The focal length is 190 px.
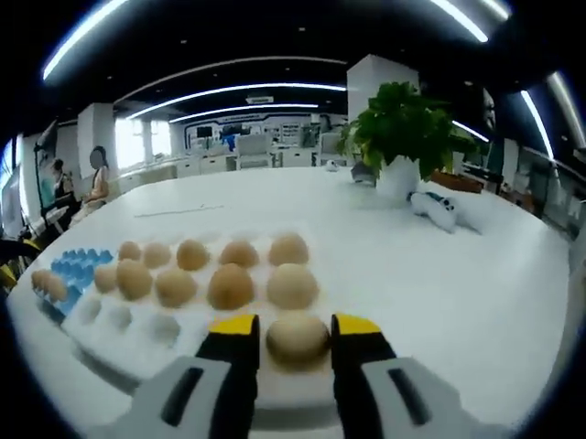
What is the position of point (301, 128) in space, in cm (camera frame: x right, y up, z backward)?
(10.4, 171.8, -306.1)

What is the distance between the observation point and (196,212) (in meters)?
0.42

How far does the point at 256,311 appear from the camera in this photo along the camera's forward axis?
0.13m

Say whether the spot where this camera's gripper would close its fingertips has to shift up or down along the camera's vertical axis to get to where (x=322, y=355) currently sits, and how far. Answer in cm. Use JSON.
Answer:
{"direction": "down", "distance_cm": 1.8}

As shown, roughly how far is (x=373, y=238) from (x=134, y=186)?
11.500 ft

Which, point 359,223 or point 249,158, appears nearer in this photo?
point 359,223

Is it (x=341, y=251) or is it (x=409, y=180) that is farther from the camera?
(x=409, y=180)

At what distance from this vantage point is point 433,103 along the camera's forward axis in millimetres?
313

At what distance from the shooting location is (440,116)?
308 millimetres

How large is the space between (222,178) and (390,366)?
2.799 feet

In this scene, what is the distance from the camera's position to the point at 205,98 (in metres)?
4.59

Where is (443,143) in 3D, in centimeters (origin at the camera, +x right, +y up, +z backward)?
(37.0, 20.9, -34.2)

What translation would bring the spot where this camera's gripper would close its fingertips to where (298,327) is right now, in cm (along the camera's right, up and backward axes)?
(-1.0, -0.2, 2.9)

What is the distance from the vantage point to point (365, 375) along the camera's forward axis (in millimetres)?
47

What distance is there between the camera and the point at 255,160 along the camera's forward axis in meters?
2.46

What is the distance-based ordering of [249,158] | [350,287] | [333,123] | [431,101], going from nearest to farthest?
[350,287]
[431,101]
[249,158]
[333,123]

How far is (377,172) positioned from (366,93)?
298.0cm

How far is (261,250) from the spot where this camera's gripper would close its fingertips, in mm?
100

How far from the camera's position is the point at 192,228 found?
345 mm

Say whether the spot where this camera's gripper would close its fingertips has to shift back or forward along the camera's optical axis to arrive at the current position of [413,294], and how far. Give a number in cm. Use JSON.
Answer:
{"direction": "forward", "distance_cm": 5.4}

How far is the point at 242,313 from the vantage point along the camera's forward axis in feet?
0.43

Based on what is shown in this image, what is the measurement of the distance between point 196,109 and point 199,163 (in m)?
4.59

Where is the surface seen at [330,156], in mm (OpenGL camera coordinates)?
(493, 1004, -2613)

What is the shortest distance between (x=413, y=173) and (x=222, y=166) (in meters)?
2.50

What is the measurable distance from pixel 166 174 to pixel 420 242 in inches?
155.15

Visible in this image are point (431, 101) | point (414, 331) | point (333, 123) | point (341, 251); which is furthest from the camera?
point (333, 123)

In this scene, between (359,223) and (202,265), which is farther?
(359,223)
